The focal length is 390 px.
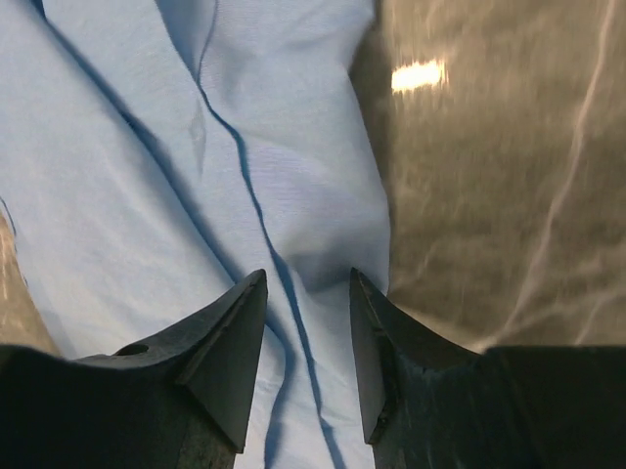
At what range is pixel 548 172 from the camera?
0.352 feet

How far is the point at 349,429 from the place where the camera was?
0.193 m

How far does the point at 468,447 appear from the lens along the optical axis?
0.038 meters

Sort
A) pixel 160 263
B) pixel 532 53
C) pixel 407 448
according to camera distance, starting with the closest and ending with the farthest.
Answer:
pixel 407 448 → pixel 532 53 → pixel 160 263

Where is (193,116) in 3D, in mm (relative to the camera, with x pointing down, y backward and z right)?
(-49, -161, -54)

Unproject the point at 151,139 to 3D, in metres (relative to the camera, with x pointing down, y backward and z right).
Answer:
(-0.044, -0.179, -0.079)

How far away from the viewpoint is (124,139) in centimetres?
18.7

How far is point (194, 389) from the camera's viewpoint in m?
0.066

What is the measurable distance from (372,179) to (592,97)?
0.064m

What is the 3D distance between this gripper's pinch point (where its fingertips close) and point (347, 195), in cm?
3.6

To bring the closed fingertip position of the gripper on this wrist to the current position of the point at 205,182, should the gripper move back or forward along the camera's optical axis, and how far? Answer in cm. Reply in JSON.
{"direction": "forward", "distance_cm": 2.2}

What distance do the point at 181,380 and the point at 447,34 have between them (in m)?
0.107

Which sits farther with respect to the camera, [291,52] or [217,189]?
[217,189]

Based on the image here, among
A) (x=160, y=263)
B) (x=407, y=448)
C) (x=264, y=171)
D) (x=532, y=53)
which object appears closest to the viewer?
(x=407, y=448)

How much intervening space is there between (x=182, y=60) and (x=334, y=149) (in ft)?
0.240

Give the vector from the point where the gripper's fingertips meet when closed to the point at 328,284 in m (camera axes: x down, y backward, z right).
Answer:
(0.004, -0.013, 0.008)

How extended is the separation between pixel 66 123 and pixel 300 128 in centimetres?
15.2

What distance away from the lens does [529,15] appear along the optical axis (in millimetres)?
96

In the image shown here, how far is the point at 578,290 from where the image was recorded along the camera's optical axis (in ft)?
0.379

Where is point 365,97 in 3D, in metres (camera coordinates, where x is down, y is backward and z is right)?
(-0.043, -0.123, 0.014)

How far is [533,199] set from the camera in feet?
0.366

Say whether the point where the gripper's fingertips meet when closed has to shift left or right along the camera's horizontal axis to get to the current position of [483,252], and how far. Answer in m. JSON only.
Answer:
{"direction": "right", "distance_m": 0.058}

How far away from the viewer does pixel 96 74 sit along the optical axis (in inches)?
7.13

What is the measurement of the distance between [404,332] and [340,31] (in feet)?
0.296

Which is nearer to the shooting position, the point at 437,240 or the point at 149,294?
the point at 437,240

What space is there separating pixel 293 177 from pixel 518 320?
0.309 feet

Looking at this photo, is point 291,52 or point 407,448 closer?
point 407,448
